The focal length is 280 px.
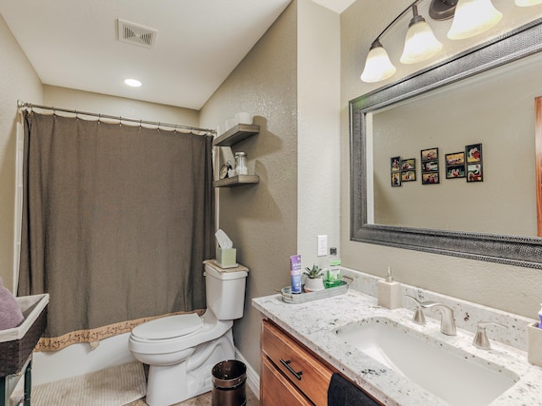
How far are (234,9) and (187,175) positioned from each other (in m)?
1.35

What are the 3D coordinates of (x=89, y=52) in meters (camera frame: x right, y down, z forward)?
(-1.39, -1.15, 2.06)

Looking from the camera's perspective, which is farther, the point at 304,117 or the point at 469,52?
the point at 304,117

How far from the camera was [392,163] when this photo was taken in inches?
54.1

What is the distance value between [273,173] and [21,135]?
1900mm

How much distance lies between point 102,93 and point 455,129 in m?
3.16

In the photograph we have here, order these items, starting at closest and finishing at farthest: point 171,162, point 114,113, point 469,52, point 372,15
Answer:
point 469,52 → point 372,15 → point 171,162 → point 114,113

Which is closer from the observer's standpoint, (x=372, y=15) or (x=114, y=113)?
(x=372, y=15)

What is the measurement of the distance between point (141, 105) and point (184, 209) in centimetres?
145

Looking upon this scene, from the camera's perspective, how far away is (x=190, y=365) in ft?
6.15

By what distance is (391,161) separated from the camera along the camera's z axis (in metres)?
1.38

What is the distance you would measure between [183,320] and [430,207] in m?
1.76

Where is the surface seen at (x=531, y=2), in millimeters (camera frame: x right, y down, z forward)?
(800, -617, 864)

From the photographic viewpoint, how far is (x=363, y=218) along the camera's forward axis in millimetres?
1498

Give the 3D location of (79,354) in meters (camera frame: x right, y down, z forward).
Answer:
(-1.46, 1.16, 2.07)

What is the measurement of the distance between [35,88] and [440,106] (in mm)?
3095

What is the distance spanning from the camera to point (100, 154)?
7.17ft

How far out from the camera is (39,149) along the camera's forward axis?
201 cm

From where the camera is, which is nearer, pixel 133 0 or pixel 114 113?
pixel 133 0

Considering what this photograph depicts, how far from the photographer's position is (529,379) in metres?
0.74

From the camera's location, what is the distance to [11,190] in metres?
1.93

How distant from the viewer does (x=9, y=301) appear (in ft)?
3.57

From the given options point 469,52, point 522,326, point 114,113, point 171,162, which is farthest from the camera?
point 114,113
